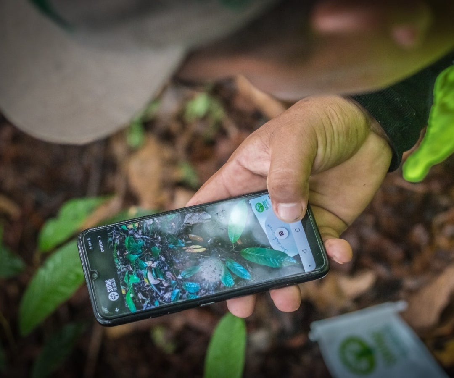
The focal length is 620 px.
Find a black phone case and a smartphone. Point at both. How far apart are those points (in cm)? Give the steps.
Black phone case: at (204, 299), depth: about 40.6 cm
Smartphone: at (196, 257), depth: about 41.2 cm
Difference in the image plane: about 2.8 cm
Depth difference = 41.2 - 40.6 = 0.6 cm
Distance = sqrt(difference in the image plane^2 + depth difference^2) = sqrt(2.8^2 + 0.6^2) = 2.9 cm
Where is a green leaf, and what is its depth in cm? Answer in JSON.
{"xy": [50, 287], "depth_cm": 46.6}
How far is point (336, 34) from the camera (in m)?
0.23
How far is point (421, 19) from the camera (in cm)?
22.5
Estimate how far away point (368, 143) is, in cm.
44.5
